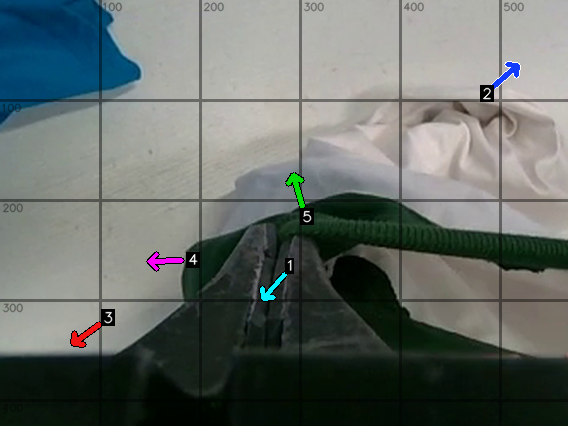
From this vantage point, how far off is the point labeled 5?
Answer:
The point labeled 5 sits about 393 mm away.
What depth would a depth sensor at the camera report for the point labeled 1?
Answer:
The camera is 102 mm from the point labeled 1.
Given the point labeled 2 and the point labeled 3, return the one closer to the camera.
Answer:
The point labeled 3 is the nearer one.
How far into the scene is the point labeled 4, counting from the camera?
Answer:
It's about 424 mm away.
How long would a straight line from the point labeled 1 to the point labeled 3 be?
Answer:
Close to 332 mm.
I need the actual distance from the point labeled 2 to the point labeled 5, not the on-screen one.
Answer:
About 242 mm.
